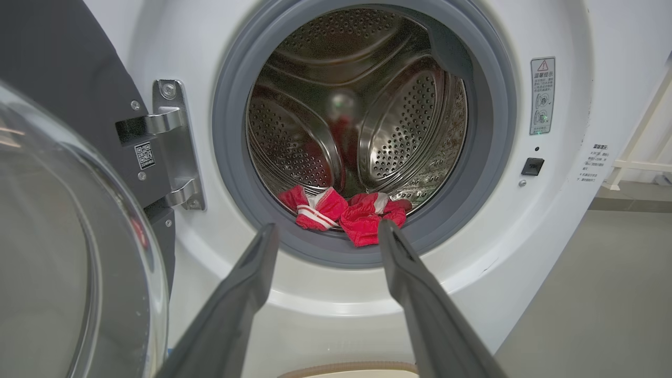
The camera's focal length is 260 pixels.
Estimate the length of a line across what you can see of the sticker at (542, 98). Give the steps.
True size ≈ 7.9 cm
Edges: (542, 133), (543, 58)
Apparent size = sqrt((543 - 542)^2 + (133 - 58)^2) = 75 px
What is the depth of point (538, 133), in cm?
27.9
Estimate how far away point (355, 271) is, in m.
0.357
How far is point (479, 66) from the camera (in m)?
0.246
